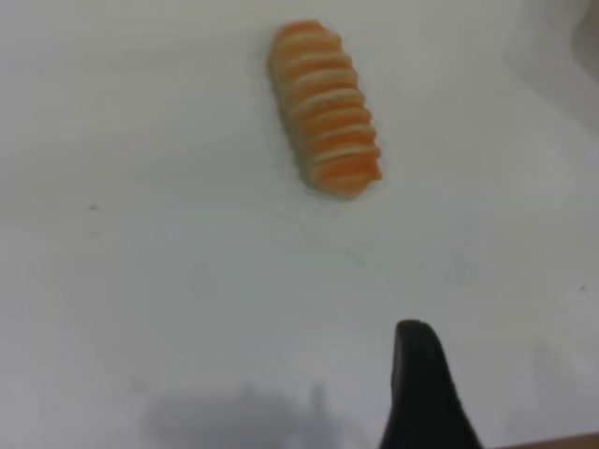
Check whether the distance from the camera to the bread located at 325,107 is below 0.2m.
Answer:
No
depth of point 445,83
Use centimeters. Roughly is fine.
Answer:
~47cm
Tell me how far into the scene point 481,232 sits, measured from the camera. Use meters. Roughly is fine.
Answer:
~0.43m
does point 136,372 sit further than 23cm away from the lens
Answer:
Yes
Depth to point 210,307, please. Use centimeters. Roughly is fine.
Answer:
~39cm
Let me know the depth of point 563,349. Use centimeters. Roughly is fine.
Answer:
~41cm
